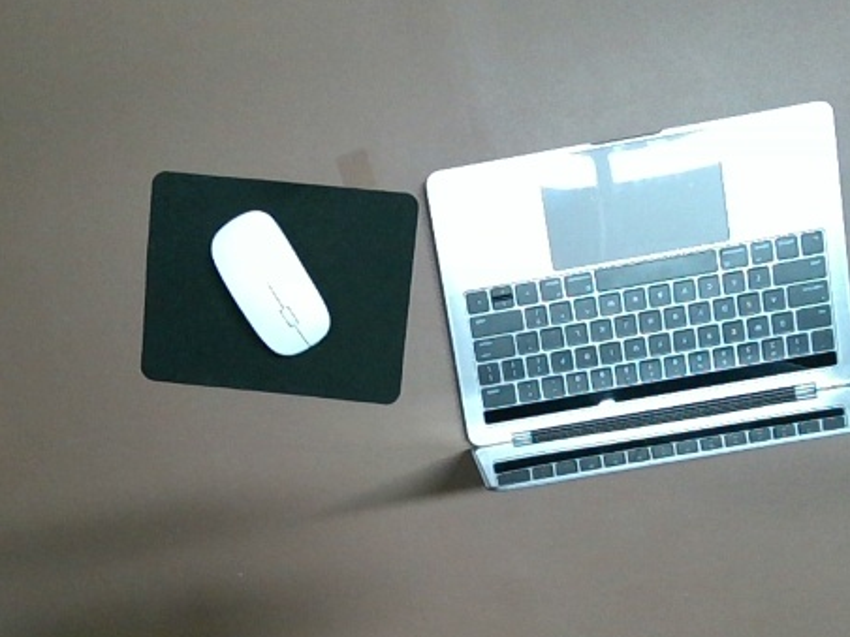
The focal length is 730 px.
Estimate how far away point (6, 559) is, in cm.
60.5
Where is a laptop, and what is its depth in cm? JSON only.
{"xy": [647, 288], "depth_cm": 55.2}
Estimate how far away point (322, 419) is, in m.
0.58
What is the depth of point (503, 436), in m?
0.57
